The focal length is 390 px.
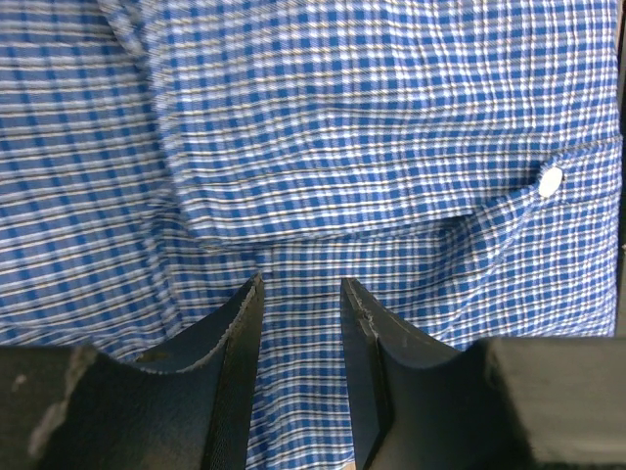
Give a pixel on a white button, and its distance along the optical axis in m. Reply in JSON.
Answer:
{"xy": [551, 181], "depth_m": 0.159}

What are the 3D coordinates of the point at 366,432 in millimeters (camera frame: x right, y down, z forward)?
(12, 43, 84)

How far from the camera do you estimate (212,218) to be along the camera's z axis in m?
0.125

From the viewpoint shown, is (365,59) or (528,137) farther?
(528,137)

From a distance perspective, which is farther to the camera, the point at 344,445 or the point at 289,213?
the point at 344,445

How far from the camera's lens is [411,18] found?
133 mm

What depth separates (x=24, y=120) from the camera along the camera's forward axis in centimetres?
12.9

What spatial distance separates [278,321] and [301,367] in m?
0.022

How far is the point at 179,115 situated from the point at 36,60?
5.3 centimetres

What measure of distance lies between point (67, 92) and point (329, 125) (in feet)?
0.307

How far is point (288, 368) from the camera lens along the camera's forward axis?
15.7 centimetres

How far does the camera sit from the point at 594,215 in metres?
0.174

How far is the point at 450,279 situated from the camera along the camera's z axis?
15.2cm

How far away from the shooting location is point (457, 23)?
13.9 centimetres

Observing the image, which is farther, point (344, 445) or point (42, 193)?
point (344, 445)

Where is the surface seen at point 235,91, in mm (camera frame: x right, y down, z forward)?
(-26, -49, 129)

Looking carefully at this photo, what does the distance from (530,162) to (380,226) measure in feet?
0.232

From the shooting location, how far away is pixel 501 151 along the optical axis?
155 mm
